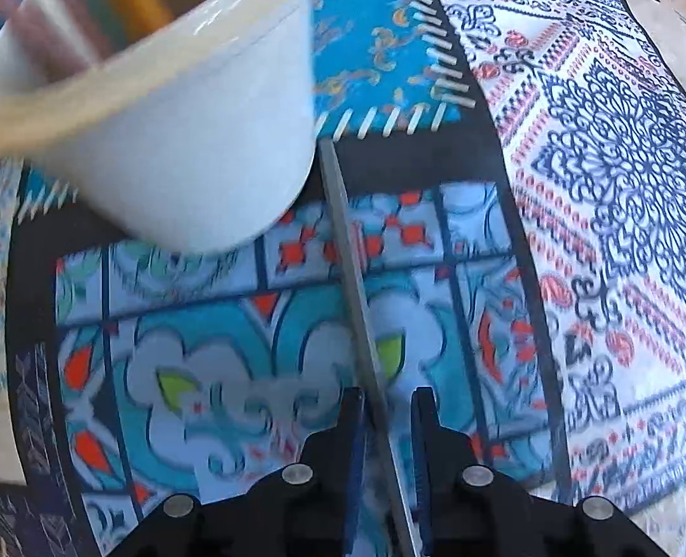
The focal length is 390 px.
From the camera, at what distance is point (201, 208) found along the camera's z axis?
10.3 centimetres

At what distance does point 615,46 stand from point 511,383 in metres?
0.226

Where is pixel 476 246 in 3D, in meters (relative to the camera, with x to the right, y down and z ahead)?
(0.049, -0.012, 0.139)

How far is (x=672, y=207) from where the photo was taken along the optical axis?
146mm

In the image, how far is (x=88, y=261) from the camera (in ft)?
0.451

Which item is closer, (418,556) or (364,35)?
(418,556)

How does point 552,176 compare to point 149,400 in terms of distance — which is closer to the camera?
point 149,400

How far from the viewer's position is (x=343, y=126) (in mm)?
150

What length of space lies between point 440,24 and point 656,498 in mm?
255

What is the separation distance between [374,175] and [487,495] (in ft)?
0.381

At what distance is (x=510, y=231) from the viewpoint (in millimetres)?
141

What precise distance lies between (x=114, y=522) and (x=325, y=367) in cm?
11.0

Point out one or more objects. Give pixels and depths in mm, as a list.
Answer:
- cream cup (188, 134): 71 mm
- patterned mat (614, 178): 147 mm
- thin grey stick (349, 274): 135 mm

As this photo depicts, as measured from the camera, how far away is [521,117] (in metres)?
0.152

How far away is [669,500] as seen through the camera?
0.363 ft

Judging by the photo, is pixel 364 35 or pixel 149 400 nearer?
pixel 149 400

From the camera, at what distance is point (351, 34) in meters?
0.164

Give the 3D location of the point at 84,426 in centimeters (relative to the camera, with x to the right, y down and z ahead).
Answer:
(-10.5, 5.6, 12.2)
